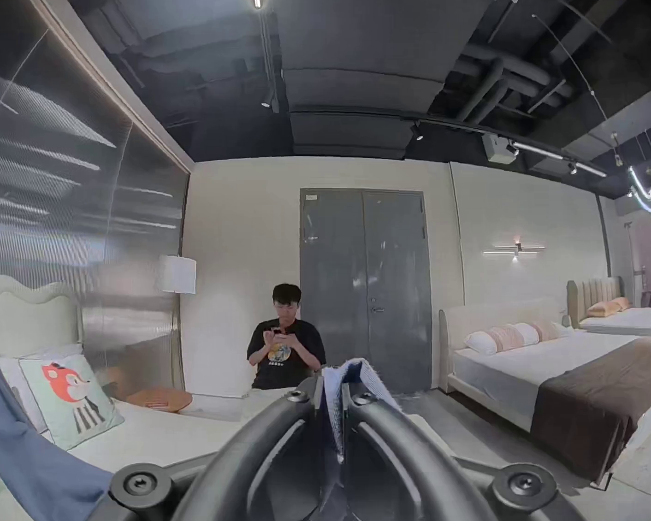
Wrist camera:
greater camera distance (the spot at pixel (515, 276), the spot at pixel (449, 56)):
spot at pixel (515, 276)
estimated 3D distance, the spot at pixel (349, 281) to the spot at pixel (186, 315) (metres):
1.84
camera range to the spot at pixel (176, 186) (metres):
2.64
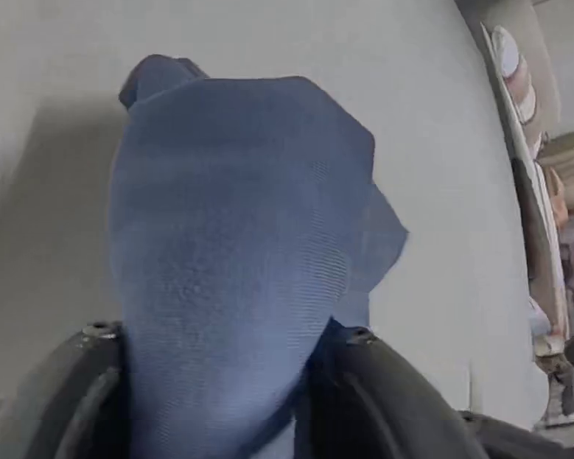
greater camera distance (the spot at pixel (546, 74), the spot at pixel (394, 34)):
spot at pixel (546, 74)
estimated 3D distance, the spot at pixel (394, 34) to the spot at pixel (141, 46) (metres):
0.39
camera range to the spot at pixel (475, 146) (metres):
0.75
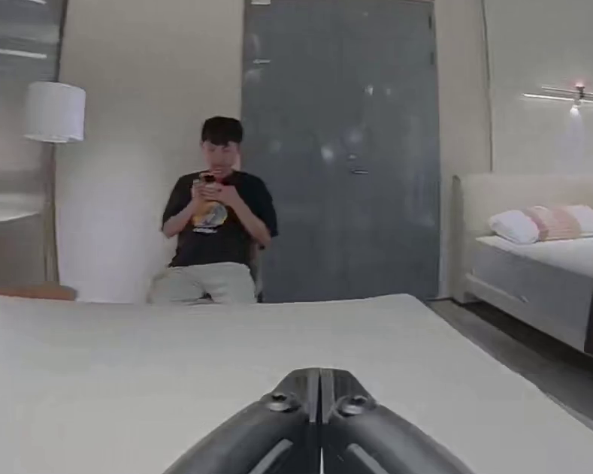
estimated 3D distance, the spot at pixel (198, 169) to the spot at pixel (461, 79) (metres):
2.07
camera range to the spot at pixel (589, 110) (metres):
3.01
